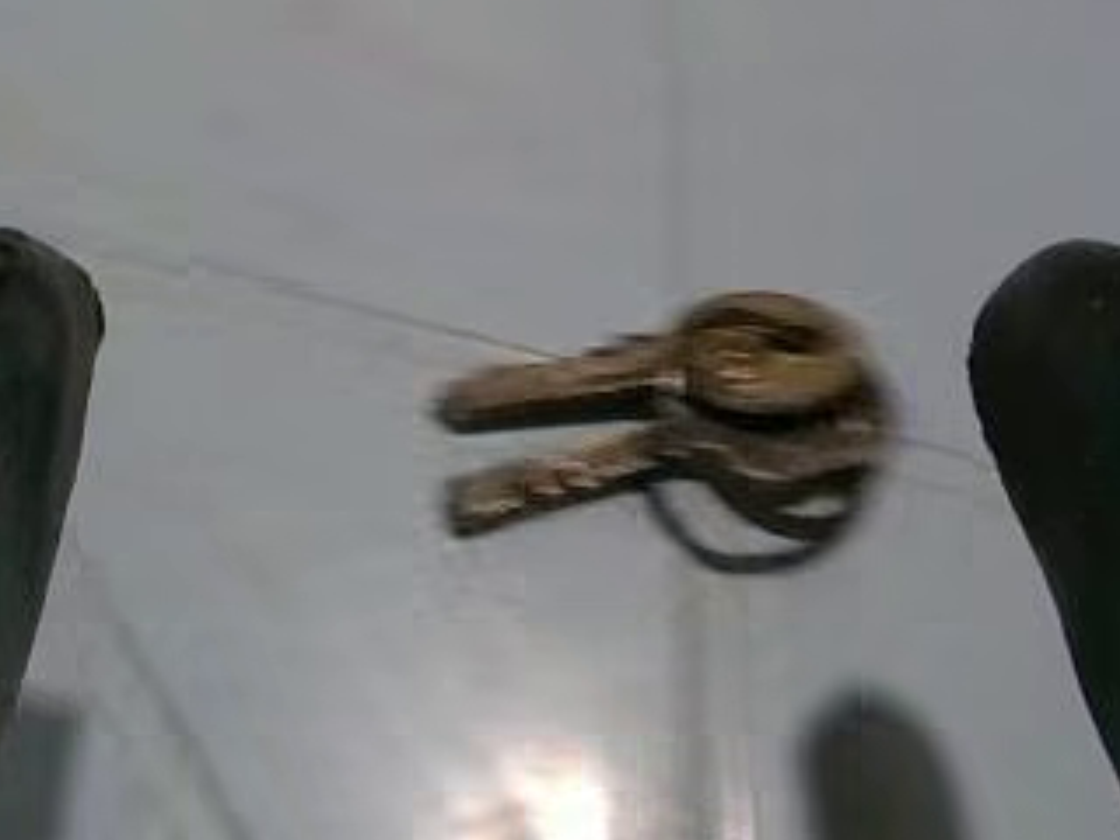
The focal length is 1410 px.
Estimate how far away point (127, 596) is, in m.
0.14
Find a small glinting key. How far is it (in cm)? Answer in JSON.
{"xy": [757, 397], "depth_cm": 14.8}
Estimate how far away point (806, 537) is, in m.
0.15
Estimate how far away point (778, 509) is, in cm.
15.0
